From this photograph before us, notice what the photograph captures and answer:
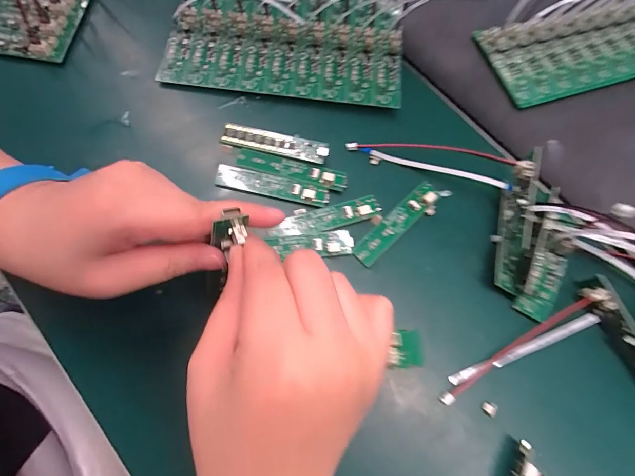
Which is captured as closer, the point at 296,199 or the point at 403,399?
the point at 403,399

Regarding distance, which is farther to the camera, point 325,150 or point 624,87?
point 624,87

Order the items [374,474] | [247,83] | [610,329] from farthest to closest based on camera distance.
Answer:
[247,83] > [610,329] > [374,474]

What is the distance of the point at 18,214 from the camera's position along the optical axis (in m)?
0.184

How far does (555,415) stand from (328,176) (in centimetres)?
22.3

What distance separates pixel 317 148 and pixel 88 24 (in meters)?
0.234

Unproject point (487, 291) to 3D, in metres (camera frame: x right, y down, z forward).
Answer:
(0.124, 0.039, 0.264)

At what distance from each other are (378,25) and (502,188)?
0.582 ft

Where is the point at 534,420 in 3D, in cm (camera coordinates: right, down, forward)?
(14.1, 11.9, 23.6)

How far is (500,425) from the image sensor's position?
0.762ft

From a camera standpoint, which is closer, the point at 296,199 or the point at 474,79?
the point at 296,199

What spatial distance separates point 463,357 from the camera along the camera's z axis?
0.247 meters

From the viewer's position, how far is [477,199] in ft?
0.912

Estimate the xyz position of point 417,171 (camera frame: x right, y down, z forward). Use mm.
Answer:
(78, -53, 284)

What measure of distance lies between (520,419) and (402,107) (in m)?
0.239

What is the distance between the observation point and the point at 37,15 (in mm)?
304

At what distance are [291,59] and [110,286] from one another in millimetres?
232

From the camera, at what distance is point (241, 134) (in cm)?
28.5

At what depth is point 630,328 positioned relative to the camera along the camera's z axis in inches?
9.49

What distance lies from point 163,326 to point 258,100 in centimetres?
19.0

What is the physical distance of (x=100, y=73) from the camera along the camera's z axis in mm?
302

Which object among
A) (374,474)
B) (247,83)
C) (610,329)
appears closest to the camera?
(374,474)

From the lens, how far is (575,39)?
0.333 metres
